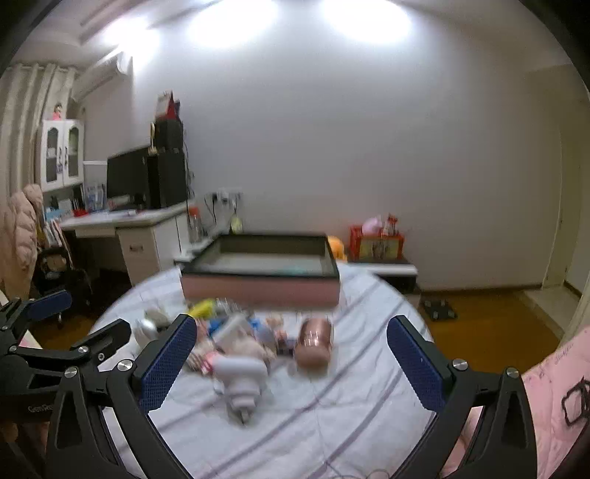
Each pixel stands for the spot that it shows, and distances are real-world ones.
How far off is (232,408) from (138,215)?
130.7cm

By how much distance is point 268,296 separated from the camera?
0.372 metres

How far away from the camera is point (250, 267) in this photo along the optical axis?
1.667 feet

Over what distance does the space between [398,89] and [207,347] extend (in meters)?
1.733

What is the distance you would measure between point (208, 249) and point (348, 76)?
1.446 m

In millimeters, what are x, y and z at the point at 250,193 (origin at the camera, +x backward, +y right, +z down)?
(-1476, -269, -393)

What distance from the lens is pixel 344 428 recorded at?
0.162 m

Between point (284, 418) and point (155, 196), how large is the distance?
1.391m

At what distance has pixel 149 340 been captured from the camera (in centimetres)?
23.6

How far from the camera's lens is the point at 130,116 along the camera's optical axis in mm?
1310

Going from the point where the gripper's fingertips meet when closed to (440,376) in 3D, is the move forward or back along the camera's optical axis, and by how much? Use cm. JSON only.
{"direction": "back", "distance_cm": 7.2}

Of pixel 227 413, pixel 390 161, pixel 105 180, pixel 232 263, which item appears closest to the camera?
pixel 227 413

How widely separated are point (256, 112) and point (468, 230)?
180.4cm

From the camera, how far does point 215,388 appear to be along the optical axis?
20.9 cm

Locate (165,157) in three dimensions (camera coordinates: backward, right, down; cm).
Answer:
(-114.4, -76.0, -57.5)

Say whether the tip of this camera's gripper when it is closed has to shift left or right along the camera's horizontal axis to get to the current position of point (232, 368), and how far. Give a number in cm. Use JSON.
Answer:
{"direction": "left", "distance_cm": 5.6}

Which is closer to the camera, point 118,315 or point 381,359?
point 381,359

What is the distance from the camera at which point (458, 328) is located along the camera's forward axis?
3.944 ft

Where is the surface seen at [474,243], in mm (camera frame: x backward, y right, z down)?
(-1430, 1518, -74)

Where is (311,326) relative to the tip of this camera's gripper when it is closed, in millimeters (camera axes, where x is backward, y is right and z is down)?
(-137, 25, 53)

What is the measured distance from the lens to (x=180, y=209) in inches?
51.98

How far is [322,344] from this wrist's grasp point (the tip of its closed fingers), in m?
0.135

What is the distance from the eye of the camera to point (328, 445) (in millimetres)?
146

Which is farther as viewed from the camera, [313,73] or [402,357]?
[313,73]

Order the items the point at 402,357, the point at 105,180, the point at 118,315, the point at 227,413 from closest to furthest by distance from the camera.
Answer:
the point at 402,357, the point at 227,413, the point at 118,315, the point at 105,180

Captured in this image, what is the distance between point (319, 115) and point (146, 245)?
1.297 m

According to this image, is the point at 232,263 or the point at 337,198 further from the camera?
the point at 337,198
